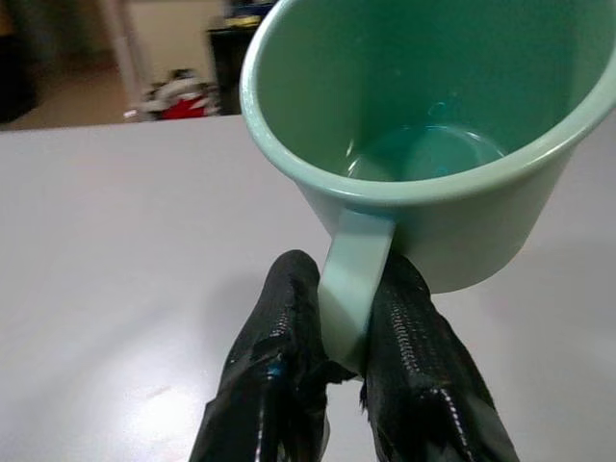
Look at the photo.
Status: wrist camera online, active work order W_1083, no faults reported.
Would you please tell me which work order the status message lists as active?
The active work order is W_1083.

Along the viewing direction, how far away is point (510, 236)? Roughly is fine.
Its depth is about 4in.

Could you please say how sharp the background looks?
Blurry and out of focus.

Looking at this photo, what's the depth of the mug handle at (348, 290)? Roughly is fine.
That's 3in.

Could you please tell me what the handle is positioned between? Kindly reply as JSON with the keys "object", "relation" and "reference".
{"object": "handle", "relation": "between", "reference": "two black gripper fingers"}

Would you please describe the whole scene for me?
Two black gripper fingers are closed around part of a pale green mug, above or against a smooth, light-coloured surface. The inside of the mug is partly visible from this angle. Behind the surface is a blurry background with dark shapes and a patch of red and white.

